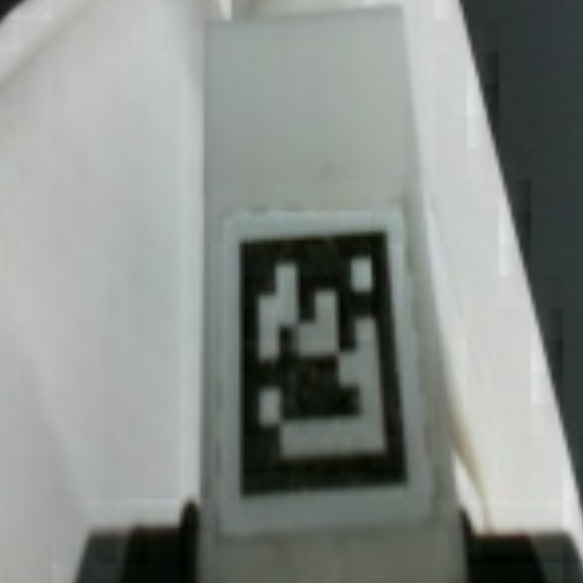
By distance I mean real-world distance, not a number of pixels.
Euclidean pixel (393,105)–pixel (81,453) - 16cm
pixel (105,89) camera range - 20cm
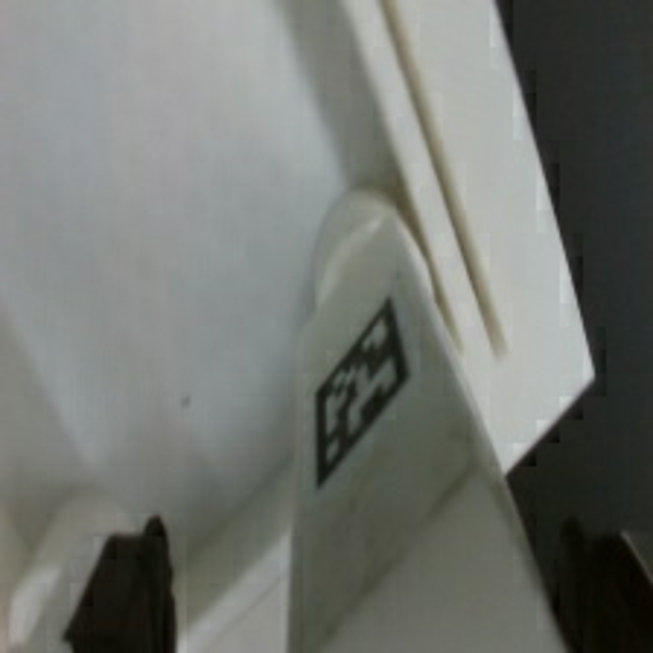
Euclidean pixel (281,400)–pixel (85,491) - 7cm
pixel (42,386) camera range - 16cm
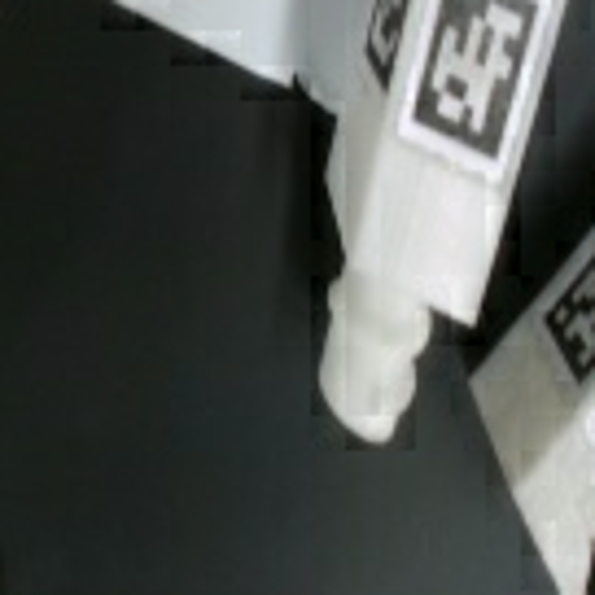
Euclidean pixel (391,522)–pixel (185,395) - 6cm
pixel (133,150) camera range - 17cm
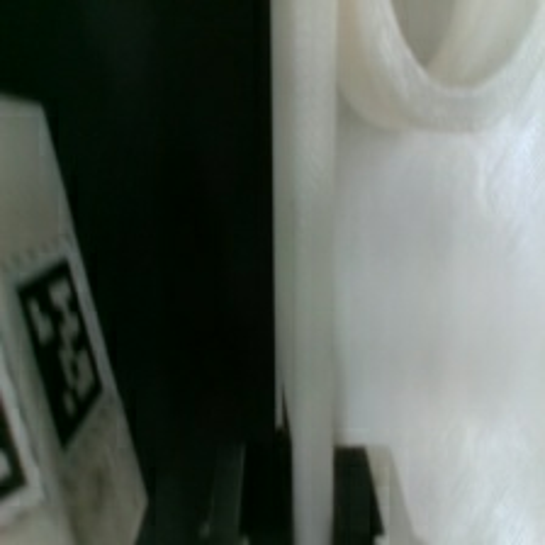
Euclidean pixel (8,310)–pixel (171,509) - 5cm
pixel (8,310) camera range - 7cm
